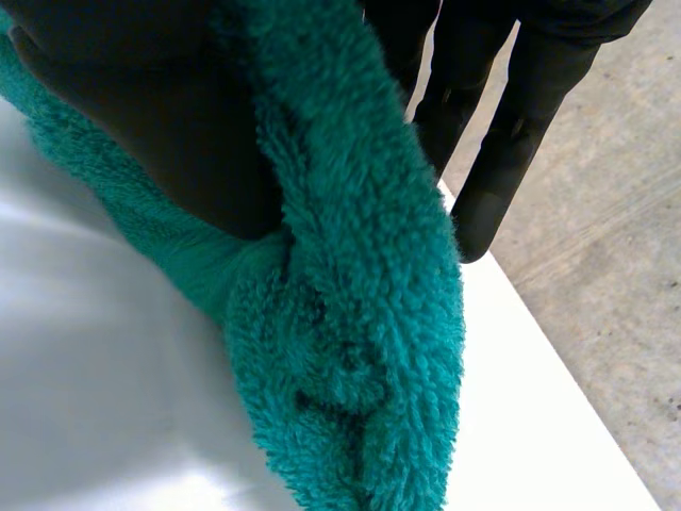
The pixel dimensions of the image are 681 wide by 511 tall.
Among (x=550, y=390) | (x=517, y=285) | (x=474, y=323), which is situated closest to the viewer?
(x=474, y=323)

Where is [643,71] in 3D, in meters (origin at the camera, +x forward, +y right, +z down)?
(0.540, 0.399, -0.235)

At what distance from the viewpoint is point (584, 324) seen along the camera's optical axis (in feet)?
1.725

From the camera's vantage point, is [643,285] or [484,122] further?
[484,122]

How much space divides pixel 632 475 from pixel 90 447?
0.548 meters

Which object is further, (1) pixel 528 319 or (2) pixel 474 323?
(1) pixel 528 319

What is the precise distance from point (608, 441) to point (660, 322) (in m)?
0.151

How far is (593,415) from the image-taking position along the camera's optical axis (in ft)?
1.550

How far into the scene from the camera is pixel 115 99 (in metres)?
0.062

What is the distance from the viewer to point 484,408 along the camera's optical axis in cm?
24.4

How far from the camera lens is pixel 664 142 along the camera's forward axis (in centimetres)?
51.1

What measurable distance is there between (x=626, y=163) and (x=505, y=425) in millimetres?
444

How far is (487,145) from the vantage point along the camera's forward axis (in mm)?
125

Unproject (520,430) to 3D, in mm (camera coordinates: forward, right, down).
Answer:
(266, 118, 114)

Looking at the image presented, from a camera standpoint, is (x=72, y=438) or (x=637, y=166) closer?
(x=72, y=438)

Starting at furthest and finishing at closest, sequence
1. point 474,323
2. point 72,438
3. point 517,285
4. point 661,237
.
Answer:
point 517,285
point 661,237
point 474,323
point 72,438

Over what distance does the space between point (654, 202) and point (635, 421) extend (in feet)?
0.849

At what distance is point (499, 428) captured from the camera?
0.797 ft

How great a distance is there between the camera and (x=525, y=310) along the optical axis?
21.50 inches

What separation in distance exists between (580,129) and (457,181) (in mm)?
185

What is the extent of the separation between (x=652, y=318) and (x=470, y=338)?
1.077 ft

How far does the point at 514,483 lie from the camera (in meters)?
0.216

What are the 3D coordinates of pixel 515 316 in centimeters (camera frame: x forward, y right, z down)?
(47.0, 20.1, 7.3)
